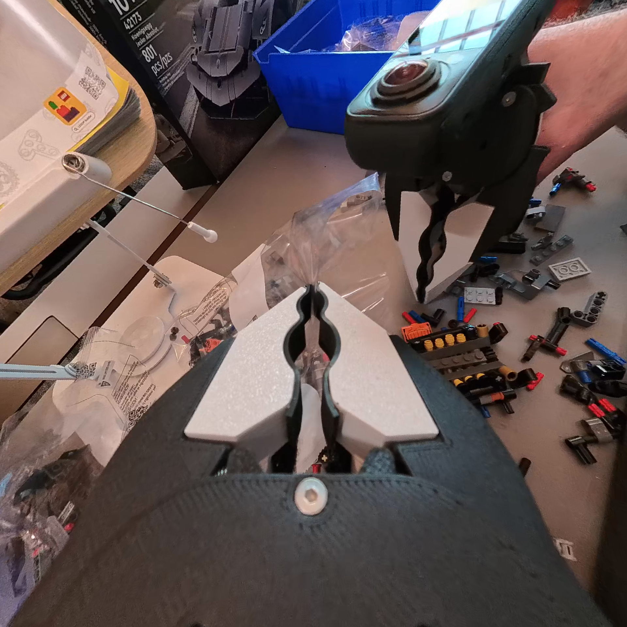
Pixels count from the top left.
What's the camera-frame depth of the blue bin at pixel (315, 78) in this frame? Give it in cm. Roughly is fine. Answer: 34 cm
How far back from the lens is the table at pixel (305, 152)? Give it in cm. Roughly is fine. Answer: 41 cm
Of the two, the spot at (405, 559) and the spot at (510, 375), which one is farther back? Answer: the spot at (510, 375)
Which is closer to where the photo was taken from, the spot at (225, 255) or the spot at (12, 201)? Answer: the spot at (12, 201)
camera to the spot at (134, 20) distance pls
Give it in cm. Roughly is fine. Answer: 28 cm
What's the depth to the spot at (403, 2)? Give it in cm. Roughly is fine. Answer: 38 cm
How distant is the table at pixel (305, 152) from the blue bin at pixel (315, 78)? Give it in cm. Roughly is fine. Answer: 9 cm
